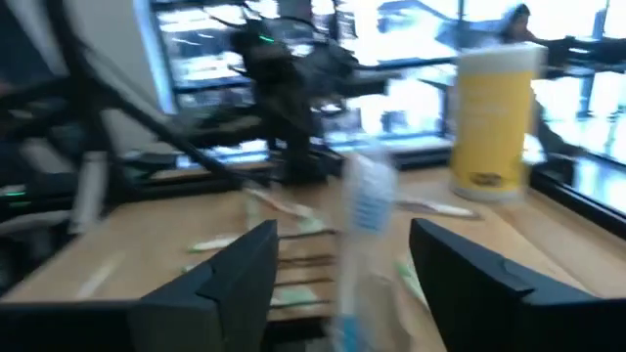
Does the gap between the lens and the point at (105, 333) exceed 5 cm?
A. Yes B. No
B. No
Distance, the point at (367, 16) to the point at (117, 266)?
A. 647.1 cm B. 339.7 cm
B. 339.7 cm
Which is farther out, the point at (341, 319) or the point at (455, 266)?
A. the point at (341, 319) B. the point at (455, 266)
A. the point at (341, 319)
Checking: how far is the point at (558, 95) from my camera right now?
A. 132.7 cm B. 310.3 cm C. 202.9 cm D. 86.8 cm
B. 310.3 cm
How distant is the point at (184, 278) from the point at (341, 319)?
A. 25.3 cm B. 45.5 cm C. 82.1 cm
A. 25.3 cm
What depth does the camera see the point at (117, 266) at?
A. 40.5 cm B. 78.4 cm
A. 40.5 cm
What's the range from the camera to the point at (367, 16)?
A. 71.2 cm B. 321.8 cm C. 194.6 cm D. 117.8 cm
B. 321.8 cm
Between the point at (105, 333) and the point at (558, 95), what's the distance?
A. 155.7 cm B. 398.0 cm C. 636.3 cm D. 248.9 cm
B. 398.0 cm
